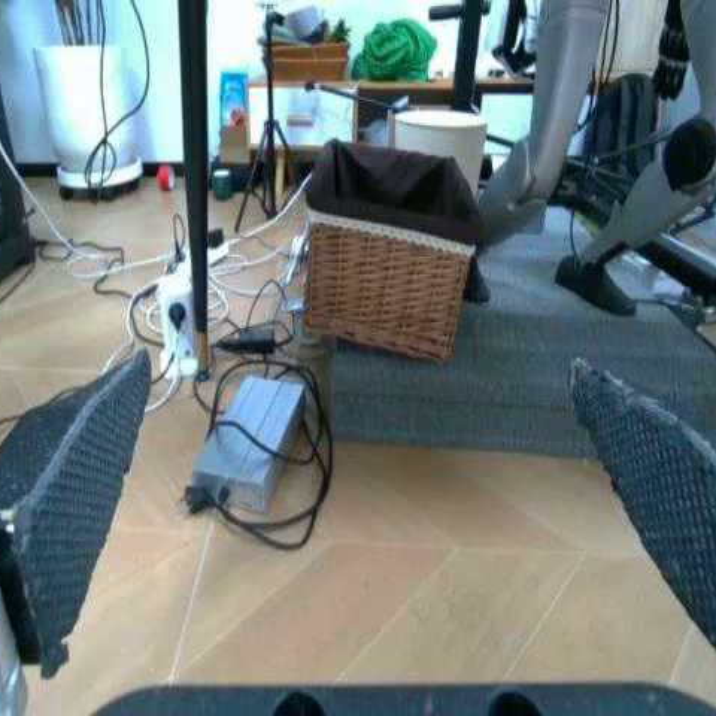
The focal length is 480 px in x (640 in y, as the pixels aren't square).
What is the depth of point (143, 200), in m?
2.31
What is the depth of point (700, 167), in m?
0.90
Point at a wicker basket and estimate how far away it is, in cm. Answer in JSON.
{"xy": [387, 284], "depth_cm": 90.5}
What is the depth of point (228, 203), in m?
2.24
